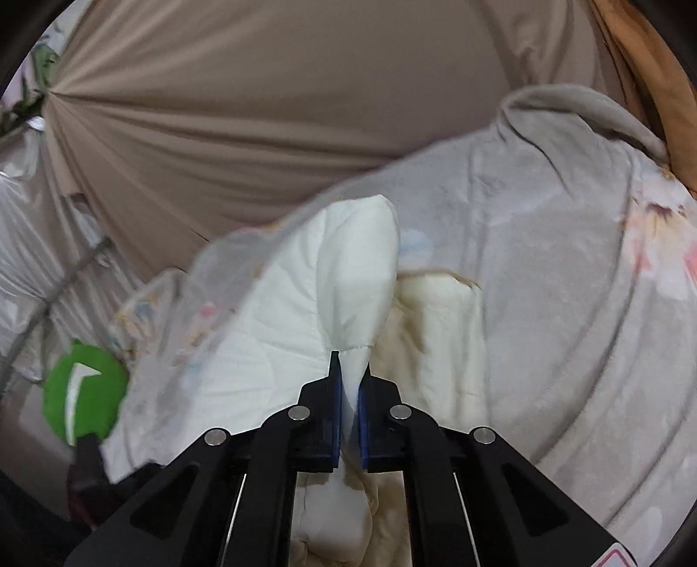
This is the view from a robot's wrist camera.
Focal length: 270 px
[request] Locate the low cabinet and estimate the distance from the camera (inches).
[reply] No low cabinet visible
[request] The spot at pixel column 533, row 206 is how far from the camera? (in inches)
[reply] 11.4 inches
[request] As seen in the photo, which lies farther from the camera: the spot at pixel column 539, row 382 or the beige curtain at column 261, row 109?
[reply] The beige curtain at column 261, row 109
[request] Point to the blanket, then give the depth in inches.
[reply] column 566, row 261, 8.7 inches
